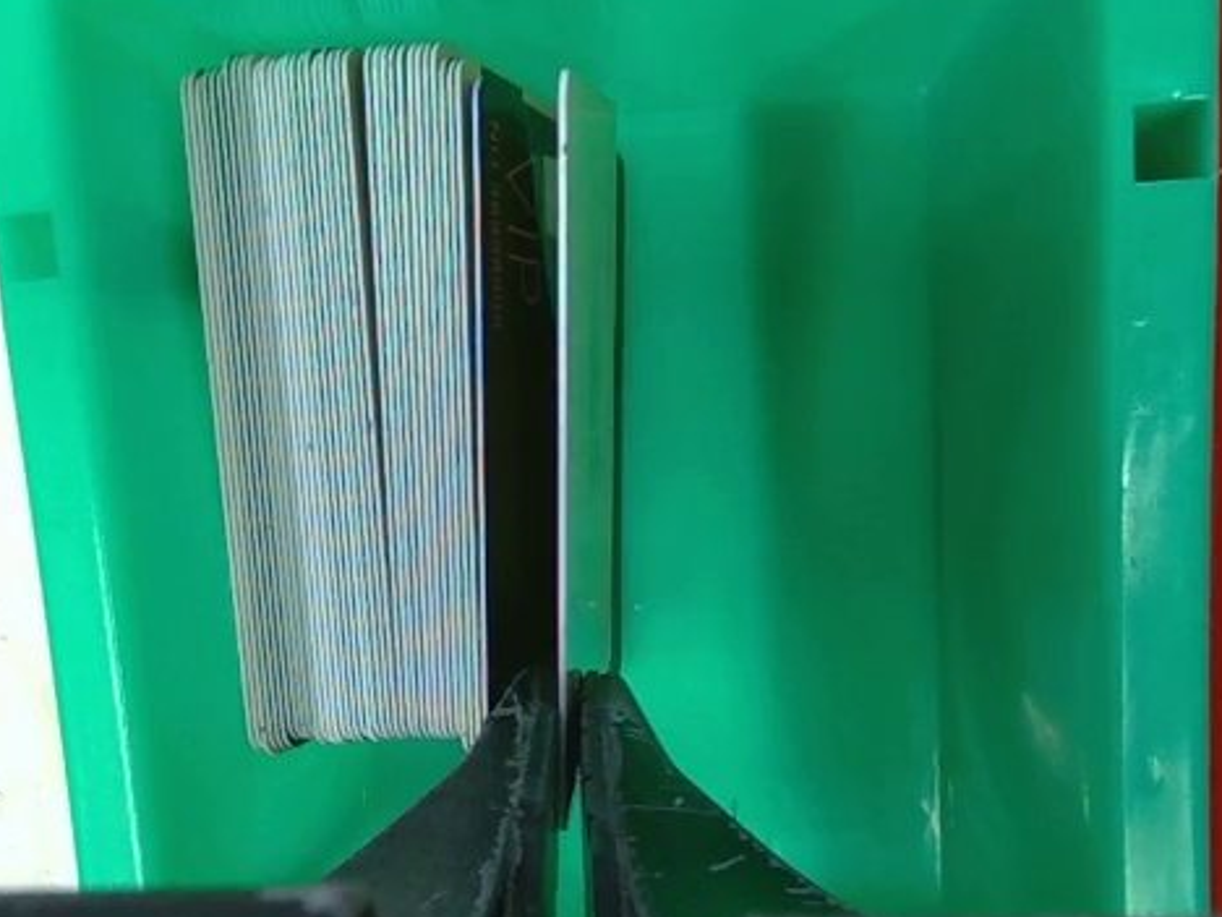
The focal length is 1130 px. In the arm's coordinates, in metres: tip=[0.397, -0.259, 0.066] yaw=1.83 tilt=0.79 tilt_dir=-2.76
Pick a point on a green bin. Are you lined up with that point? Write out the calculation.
Green bin: at (915, 97)
Where the gripper would land, going straight down: (598, 654)
Gap right in the image ≈ 0.049 m
Gap up in the image ≈ 0.087 m
Image right, in the arm's axes = (cos(yaw), sin(yaw)) = (cos(1.83), sin(1.83)) = (-0.256, 0.967)
Image up, in the arm's axes = (-sin(yaw), cos(yaw)) = (-0.967, -0.256)
Move = gap right × image right + gap up × image up = 0.049 × (-0.256, 0.967) + 0.087 × (-0.967, -0.256) = (-0.097, 0.025) m
New position = tip + move = (0.397, -0.259) + (-0.097, 0.025) = (0.300, -0.234) m
Length of the move = √((-0.097)² + 0.025²) = 0.100 m
Lined up (within 0.02 m)? 0.100 ≥ 0.02, so no
